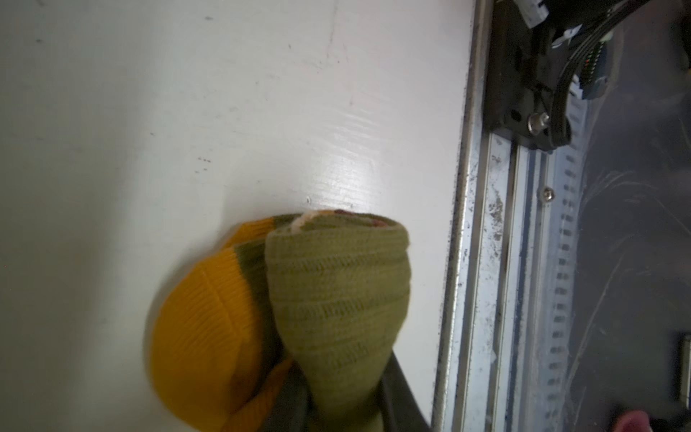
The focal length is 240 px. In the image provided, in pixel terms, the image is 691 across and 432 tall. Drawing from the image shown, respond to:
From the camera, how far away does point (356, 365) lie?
0.07m

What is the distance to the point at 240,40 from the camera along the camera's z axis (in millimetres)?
101

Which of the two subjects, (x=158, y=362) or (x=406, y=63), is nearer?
(x=158, y=362)

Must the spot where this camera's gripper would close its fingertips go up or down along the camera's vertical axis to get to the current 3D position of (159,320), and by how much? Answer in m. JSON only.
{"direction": "up", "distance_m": 0.017}

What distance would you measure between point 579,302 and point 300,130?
9.95 inches

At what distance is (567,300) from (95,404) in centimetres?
28.4

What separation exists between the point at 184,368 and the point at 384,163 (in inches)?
4.54

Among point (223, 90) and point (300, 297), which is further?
point (223, 90)

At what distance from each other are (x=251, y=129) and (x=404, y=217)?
0.09 metres

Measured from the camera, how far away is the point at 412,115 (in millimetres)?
137

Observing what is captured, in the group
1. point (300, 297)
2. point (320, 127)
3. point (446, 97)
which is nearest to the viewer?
point (300, 297)

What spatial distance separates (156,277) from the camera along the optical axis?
90 millimetres

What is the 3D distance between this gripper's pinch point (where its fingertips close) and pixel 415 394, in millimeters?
75

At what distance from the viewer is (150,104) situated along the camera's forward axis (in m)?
0.09

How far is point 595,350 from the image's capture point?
208 millimetres

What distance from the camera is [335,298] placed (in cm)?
6.5

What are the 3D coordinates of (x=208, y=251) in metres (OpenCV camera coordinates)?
(-0.055, 0.013, 0.097)

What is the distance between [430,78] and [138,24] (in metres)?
0.14

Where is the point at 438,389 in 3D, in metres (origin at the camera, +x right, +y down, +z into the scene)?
(0.057, 0.099, 0.147)

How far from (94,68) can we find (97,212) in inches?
1.84

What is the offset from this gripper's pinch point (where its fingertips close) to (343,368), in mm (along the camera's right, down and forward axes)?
(0, -13, -30)

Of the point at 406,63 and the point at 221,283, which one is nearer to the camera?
the point at 221,283

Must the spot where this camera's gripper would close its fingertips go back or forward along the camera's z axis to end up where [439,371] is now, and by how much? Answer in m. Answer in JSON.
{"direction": "forward", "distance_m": 0.054}

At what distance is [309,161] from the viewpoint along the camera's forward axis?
4.45 inches

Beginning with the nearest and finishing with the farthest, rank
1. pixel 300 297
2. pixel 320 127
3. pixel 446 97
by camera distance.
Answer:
pixel 300 297
pixel 320 127
pixel 446 97

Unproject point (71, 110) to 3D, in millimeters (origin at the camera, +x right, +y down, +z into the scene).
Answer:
(-92, -33, 81)

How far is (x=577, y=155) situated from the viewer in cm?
19.7
